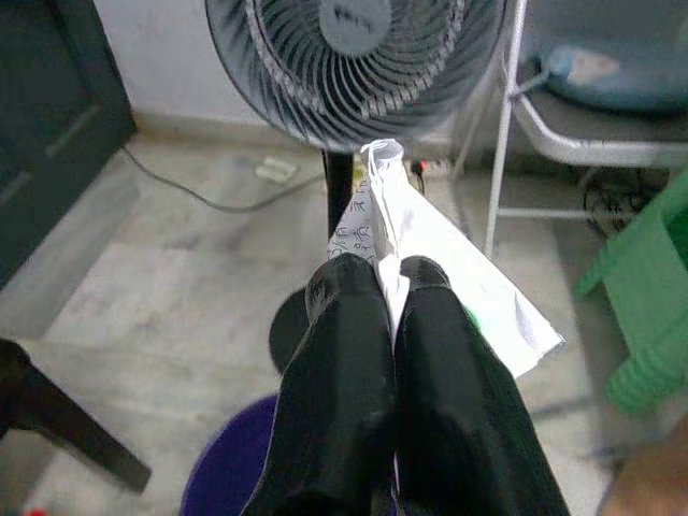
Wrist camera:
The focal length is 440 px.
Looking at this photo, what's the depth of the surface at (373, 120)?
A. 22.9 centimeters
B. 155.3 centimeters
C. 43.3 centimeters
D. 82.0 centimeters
C
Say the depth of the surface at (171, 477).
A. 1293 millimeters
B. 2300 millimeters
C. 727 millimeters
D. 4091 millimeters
C
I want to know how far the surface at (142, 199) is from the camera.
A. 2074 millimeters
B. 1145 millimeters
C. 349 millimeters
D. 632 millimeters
B
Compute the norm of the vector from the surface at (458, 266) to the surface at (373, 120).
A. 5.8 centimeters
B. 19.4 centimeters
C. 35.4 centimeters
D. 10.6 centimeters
C
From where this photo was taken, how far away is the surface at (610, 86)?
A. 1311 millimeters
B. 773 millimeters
B
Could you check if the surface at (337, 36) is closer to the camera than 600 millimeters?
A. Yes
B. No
A
